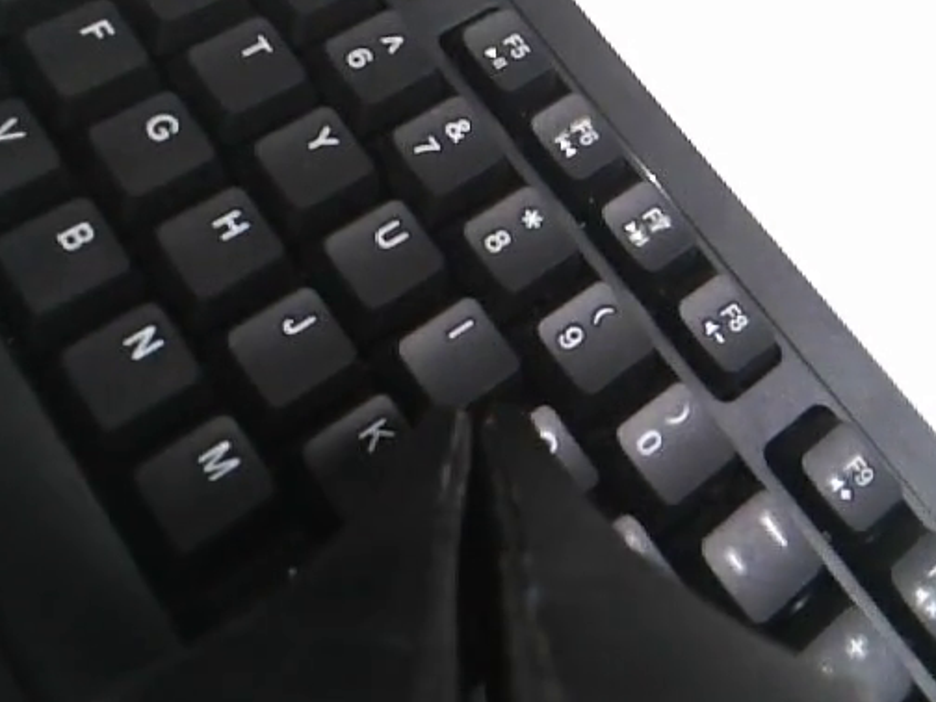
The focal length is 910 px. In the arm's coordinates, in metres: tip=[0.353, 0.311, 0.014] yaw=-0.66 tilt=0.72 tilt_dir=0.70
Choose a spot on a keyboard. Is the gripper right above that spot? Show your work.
Keyboard: pixel (260, 164)
Where the gripper would land: (460, 525)
Error right in the picture ≈ -0.031 m
Error up in the picture ≈ 0.052 m
Picture right, in the arm's axes = (cos(yaw), sin(yaw)) = (cos(-0.66), sin(-0.66)) = (0.790, -0.613)
Picture up, in the arm's axes = (-sin(yaw), cos(yaw)) = (0.613, 0.790)
Move = error right * picture right + error up * picture up = -0.031 * (0.790, -0.613) + 0.052 * (0.613, 0.790) = (0.007, 0.060) m
Target = tip + move = (0.353, 0.311) + (0.007, 0.060) = (0.360, 0.371) m
Length of the move = sqrt(0.007^2 + 0.060^2) = 0.060 m
Lined up (within 0.02 m)? 0.060 >= 0.02, so no
